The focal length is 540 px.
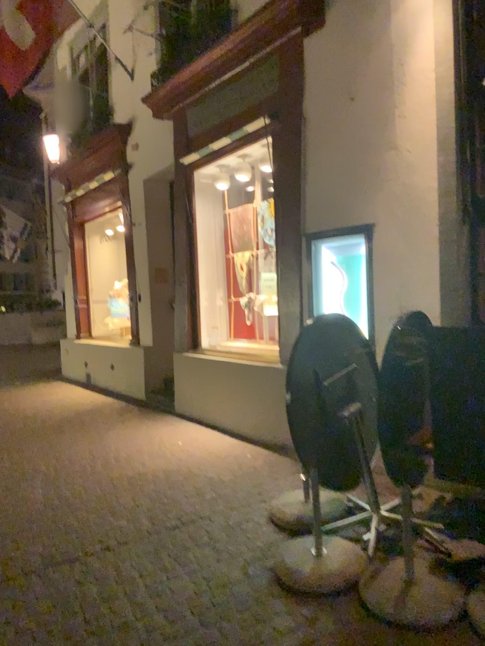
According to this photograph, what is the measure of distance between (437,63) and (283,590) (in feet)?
10.5

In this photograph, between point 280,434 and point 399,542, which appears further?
point 280,434

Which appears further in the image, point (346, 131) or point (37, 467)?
point (37, 467)

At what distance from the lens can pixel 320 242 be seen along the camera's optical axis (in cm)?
427

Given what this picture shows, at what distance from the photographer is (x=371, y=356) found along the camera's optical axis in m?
3.55

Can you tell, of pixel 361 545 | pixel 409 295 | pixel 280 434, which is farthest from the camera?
pixel 280 434

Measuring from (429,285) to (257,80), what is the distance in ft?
8.20

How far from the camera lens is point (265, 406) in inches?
189

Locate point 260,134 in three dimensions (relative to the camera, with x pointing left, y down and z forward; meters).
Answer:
(-0.17, -1.63, 4.81)

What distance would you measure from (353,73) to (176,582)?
3.50 meters

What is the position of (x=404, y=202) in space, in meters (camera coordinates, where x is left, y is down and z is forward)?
(-1.10, -0.77, 3.63)

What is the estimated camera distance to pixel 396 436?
284 cm

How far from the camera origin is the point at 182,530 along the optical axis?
10.6 ft

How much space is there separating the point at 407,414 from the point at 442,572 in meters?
0.76

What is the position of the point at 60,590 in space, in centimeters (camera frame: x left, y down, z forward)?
(90, 137, 268)

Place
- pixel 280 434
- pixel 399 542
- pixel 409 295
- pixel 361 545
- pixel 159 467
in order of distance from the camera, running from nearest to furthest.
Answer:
pixel 399 542 → pixel 361 545 → pixel 409 295 → pixel 159 467 → pixel 280 434

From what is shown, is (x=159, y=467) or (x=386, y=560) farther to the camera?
(x=159, y=467)

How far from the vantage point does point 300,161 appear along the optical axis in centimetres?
436

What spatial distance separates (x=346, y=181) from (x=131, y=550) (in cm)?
287

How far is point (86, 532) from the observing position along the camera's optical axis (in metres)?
3.29

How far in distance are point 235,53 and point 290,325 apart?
97.7 inches

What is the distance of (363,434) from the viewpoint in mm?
3270

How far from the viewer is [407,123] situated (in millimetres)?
3564
